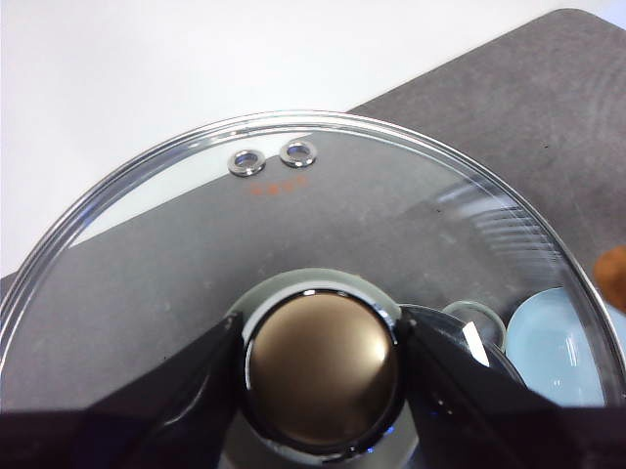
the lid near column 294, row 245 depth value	24.5 inches
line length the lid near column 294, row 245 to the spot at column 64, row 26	15.2 inches
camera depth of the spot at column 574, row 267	6.7 inches
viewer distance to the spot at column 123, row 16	21.8 inches
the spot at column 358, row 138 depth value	7.3 inches
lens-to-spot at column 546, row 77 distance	33.7 inches
